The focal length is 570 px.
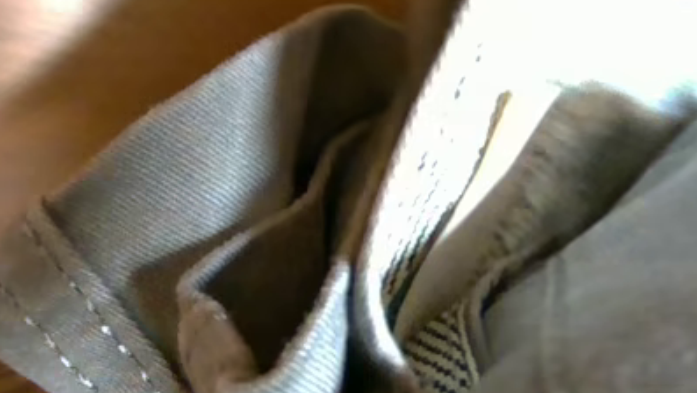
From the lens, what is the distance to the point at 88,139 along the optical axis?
11.7cm

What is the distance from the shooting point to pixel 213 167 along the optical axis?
81 millimetres

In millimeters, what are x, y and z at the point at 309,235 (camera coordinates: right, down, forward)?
(-6, 6, 86)

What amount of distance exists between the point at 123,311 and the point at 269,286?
0.069 ft

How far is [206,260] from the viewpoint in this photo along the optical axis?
0.264 ft

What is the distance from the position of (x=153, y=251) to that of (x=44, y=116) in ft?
0.175

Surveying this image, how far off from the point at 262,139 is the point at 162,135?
15 millimetres

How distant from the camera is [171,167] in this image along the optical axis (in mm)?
78

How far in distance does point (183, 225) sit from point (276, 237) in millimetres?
14

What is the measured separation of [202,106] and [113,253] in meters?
0.024

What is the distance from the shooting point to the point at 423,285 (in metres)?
0.106

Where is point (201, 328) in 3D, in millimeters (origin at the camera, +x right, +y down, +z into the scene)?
(-20, 18, 73)

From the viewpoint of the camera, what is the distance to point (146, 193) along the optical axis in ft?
0.254

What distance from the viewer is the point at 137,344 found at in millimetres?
79

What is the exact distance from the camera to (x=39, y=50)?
0.109 metres

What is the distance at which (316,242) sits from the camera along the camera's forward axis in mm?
87

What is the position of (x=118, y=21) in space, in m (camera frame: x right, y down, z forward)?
(-0.047, -0.035, 0.115)
